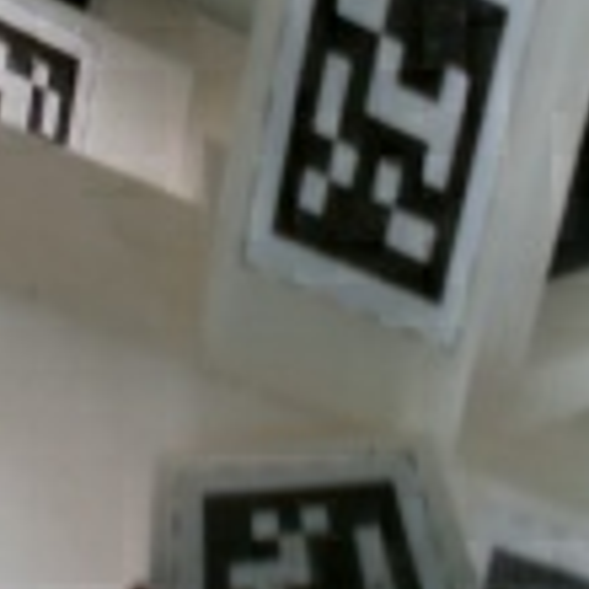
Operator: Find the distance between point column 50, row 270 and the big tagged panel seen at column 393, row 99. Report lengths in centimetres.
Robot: The straight-line distance between point column 50, row 270 and the big tagged panel seen at column 393, row 99 is 3.9 cm.
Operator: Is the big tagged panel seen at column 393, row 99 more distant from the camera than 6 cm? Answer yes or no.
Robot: Yes.
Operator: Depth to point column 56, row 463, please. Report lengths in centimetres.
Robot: Point column 56, row 463 lies at roughly 9.4 cm from the camera.
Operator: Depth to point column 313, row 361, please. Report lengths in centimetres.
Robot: In this image, the depth of point column 313, row 361 is roughly 9.6 cm.
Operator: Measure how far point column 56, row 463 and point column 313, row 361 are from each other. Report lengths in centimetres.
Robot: The Euclidean distance from point column 56, row 463 to point column 313, row 361 measures 2.9 cm.
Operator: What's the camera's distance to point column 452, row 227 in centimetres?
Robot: The camera's distance to point column 452, row 227 comes out to 9.5 cm.
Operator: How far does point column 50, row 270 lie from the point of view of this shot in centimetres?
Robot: The camera is separated from point column 50, row 270 by 9.4 cm.
